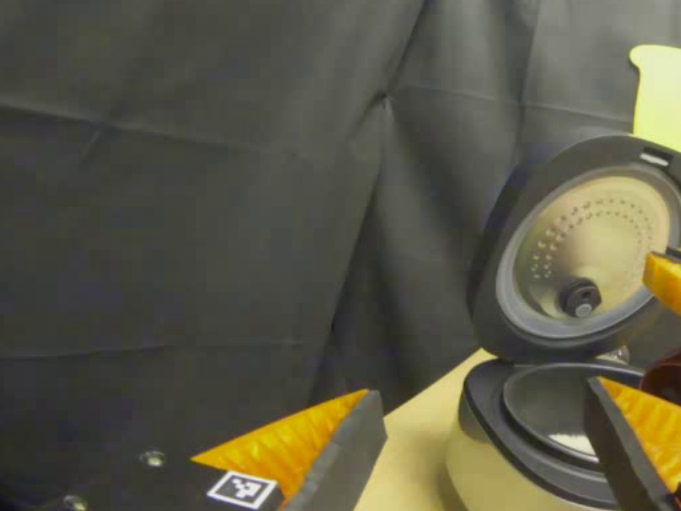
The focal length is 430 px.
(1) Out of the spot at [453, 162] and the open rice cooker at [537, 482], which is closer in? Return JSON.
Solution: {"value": "open rice cooker at [537, 482]"}
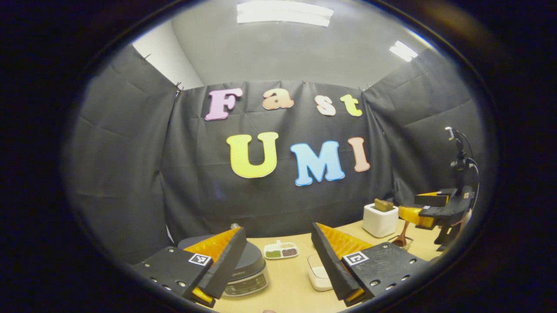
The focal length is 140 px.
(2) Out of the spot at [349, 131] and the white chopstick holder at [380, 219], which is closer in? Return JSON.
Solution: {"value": "white chopstick holder at [380, 219]"}
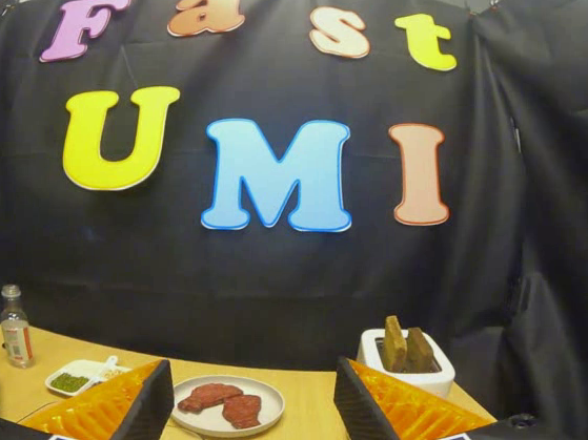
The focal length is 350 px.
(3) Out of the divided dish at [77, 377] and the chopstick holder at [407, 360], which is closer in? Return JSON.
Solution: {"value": "chopstick holder"}
